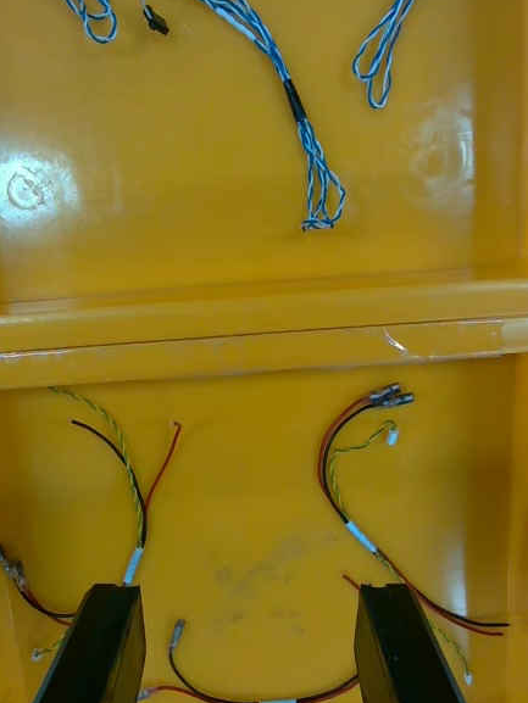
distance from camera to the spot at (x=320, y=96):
24.1 cm
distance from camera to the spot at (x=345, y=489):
27.3 cm
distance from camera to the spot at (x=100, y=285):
25.3 cm
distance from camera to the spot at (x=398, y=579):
28.2 cm
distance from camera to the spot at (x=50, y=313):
19.4 cm
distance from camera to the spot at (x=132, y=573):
27.5 cm
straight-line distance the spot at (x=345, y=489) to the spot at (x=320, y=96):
20.8 cm
